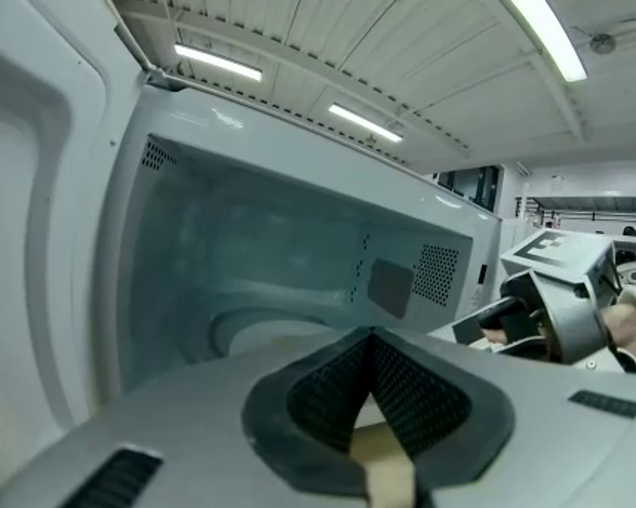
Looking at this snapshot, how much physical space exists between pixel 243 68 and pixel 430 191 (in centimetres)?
312.9

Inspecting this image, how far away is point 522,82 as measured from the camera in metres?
1.207

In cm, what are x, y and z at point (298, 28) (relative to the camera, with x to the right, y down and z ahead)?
(-34.5, -230.8, 169.2)

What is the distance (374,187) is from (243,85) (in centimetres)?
415.8

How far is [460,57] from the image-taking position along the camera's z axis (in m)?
1.338

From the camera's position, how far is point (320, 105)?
10.461ft

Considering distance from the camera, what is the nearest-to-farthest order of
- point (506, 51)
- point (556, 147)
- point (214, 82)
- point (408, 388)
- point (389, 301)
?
1. point (408, 388)
2. point (389, 301)
3. point (506, 51)
4. point (556, 147)
5. point (214, 82)

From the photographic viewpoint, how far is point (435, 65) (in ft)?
5.243

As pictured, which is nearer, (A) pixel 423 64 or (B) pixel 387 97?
(A) pixel 423 64

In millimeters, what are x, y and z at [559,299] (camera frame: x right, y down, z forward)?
(119, 29, 73)

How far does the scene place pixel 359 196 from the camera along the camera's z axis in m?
0.130

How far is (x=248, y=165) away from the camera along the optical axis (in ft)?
0.366

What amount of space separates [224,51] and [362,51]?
1.828 meters

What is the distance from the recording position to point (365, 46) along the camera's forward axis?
1.696 meters

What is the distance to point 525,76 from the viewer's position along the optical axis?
3.671 feet

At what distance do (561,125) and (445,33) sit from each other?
6.271 feet

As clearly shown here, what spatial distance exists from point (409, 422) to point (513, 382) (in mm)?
47

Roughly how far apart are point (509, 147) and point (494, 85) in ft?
4.886

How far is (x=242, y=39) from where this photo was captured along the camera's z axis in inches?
72.94

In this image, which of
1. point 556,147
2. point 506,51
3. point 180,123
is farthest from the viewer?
point 556,147

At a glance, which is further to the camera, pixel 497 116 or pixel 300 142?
pixel 497 116

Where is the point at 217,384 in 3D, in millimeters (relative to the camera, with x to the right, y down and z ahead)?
(-33, 41, 68)

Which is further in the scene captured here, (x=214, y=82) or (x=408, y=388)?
(x=214, y=82)
